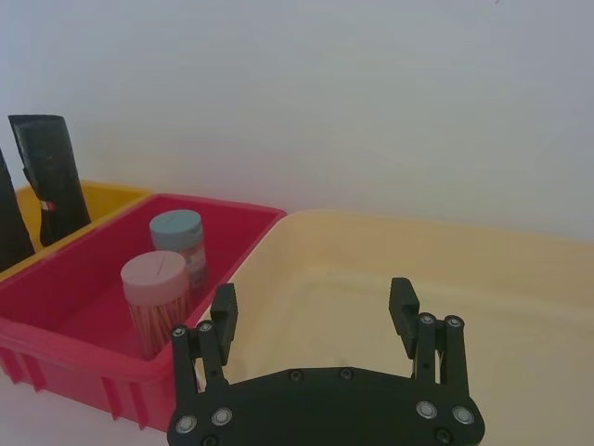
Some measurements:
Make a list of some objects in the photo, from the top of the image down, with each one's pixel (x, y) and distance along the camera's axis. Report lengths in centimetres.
1. black package: [44, 145]; 37.7 cm
2. yellow plastic bin: [104, 202]; 47.6 cm
3. blue lidded jar: [181, 231]; 34.2 cm
4. black package: [16, 245]; 34.0 cm
5. pink lidded toothpick jar: [157, 288]; 27.2 cm
6. beige plastic bin: [314, 292]; 39.5 cm
7. red plastic bin: [67, 330]; 33.7 cm

